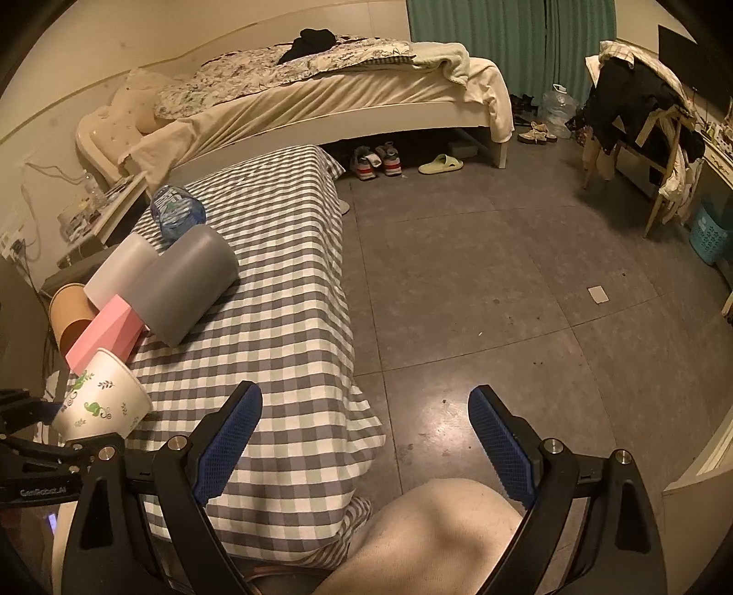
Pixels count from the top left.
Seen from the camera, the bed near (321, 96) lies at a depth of 93.3 cm.
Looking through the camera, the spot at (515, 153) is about 139.5 cm away.
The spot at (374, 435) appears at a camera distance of 20.7 cm.
